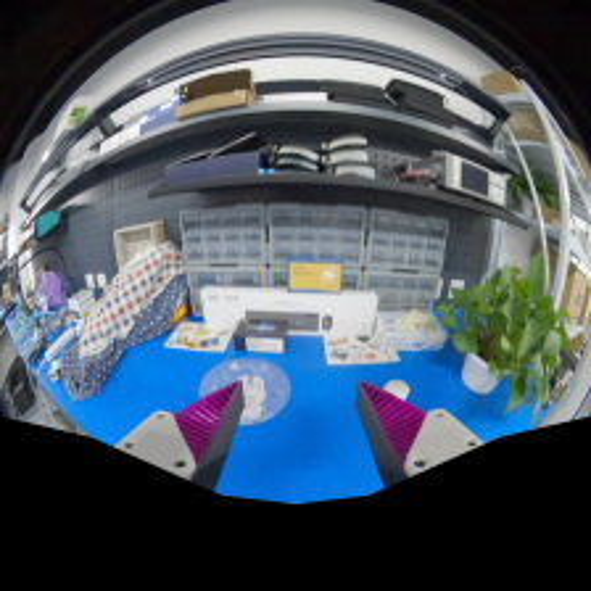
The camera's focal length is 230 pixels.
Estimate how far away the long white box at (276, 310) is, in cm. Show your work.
Physical size ≈ 52.6 cm
Opposite edges: (203, 308), (375, 314)
Size in pixels = √((375 - 203)² + (314 - 308)²) = 172 px
Distance from the camera = focal length × physical size / size in pixels = 230 × 52.6 / 172 = 70.3 cm
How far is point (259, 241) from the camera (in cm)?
66.0
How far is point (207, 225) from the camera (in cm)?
65.0
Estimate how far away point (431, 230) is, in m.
0.61
